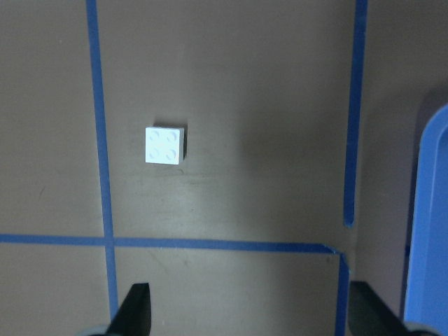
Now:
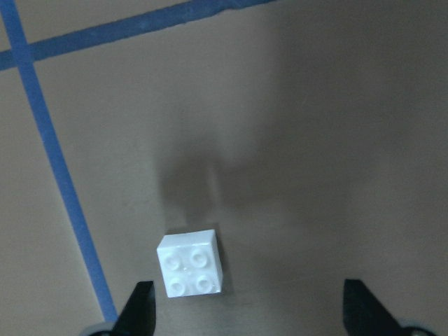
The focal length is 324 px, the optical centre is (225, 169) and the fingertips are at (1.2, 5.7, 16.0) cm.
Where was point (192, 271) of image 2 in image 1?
[164, 147]
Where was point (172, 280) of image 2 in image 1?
[150, 150]
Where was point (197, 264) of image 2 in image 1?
[168, 143]
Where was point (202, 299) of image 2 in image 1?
[166, 168]
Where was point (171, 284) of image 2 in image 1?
[149, 153]
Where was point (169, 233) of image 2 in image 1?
[155, 125]
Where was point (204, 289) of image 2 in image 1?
[169, 160]
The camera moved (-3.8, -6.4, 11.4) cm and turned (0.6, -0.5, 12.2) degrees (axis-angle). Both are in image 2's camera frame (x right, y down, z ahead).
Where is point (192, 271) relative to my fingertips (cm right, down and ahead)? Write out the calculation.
Match in image 1: (164, 147)
Lens distortion: small
Without the rotation = (164, 147) rotated by (-0.6, 0.5, -12.2) degrees = (164, 163)
Parallax in y = 163 - 271 = -108 px
Pixels from centre = 163 - 169 = -6 px
Depth = (focal length * move down - pixels from centre * move ahead) / parallax = (324 * (-6.4) - (-6) * 11.4) / (-108) = (-2073.6 - (-68.4)) / (-108) = -2005.2 / (-108) = 18.6 cm
Right of the camera = (x - centre x) * depth / focal length = (192 - 225) * 18.6 / 324 = -1.9 cm
Down from the camera = (y - centre y) * depth / focal length = (271 - 169) * 18.6 / 324 = 5.9 cm
Offset = (right, down, depth) - fingertips = (-1.9, 5.9, 18.6) - (1.2, 5.7, 16.0) = (-3.1, 0.2, 2.6) cm
Would closing now pinch that exact spot? no
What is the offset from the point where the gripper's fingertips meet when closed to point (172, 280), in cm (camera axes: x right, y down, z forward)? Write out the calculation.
Match in image 1: (150, 150)
Lens distortion: small
Without the rotation = (150, 150) rotated by (-0.6, 0.5, -12.2) degrees = (151, 169)
Parallax in y = 169 - 280 = -111 px
Pixels from centre = 169 - 169 = 0 px
Depth = (focal length * move down - pixels from centre * move ahead) / parallax = (324 * (-6.4) - 0 * 11.4) / (-111) = (-2073.6 - 0) / (-111) = -2073.6 / (-111) = 18.7 cm
Right of the camera = (x - centre x) * depth / focal length = (172 - 225) * 18.7 / 324 = -3.1 cm
Down from the camera = (y - centre y) * depth / focal length = (280 - 169) * 18.7 / 324 = 6.4 cm
Offset = (right, down, depth) - fingertips = (-3.1, 6.4, 18.7) - (1.2, 5.7, 16.0) = (-4.3, 0.7, 2.7) cm
Would closing now pinch that exact spot? no
